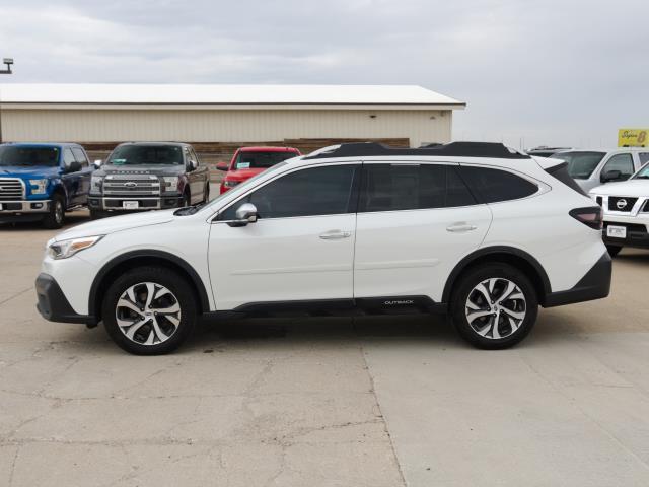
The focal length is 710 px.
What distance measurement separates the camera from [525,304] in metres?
6.05

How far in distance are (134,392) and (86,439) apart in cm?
87

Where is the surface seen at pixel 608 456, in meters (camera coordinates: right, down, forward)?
(1.57, 1.18, 3.94)

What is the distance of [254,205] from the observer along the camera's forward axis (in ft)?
19.5

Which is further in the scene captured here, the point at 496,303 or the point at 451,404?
the point at 496,303

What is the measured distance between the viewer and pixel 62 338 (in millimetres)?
6617

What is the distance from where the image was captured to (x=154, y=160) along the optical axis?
1627cm

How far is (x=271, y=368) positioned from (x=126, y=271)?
1.49 meters

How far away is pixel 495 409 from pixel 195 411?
196cm

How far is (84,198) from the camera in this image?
17281 mm

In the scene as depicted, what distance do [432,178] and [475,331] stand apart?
136 cm

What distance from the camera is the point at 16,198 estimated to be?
15.0m

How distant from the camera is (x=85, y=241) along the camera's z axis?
233 inches

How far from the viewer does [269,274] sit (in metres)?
5.85

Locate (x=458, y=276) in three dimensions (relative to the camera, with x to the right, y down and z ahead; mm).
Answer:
(1143, 280, 6055)

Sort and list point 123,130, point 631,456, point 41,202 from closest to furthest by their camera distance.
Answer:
point 631,456
point 41,202
point 123,130

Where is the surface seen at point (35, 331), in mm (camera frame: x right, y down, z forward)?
(-2780, 845, 6859)

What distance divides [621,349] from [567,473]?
111 inches

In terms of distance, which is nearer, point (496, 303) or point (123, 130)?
point (496, 303)

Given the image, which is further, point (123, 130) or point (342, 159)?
point (123, 130)

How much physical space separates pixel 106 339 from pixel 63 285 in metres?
0.91

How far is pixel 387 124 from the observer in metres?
34.8

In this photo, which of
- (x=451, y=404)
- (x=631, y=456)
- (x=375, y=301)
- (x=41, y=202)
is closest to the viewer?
(x=631, y=456)
